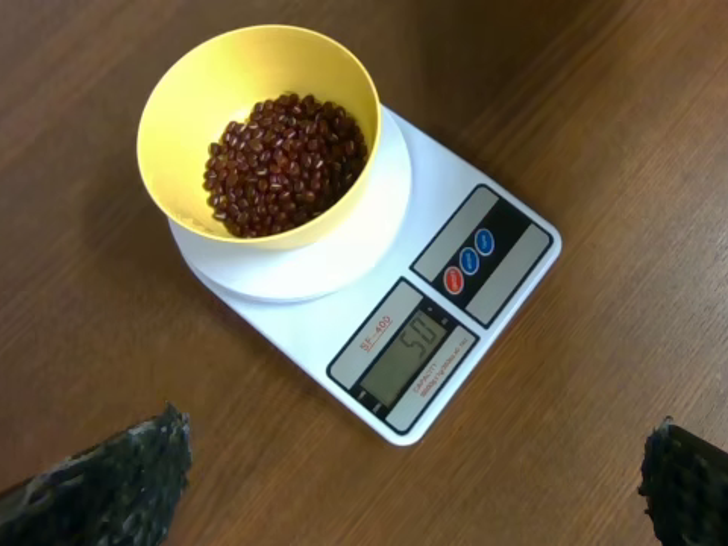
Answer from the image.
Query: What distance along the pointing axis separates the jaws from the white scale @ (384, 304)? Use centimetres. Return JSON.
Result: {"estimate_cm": 16.8}
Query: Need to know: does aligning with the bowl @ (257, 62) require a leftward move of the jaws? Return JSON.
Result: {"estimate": true}
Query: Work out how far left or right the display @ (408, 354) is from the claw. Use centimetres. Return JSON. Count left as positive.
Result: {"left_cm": 0.8}
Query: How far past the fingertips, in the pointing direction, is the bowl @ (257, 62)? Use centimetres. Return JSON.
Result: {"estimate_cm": 21.9}
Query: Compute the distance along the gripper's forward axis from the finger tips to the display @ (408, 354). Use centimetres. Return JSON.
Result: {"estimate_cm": 15.3}
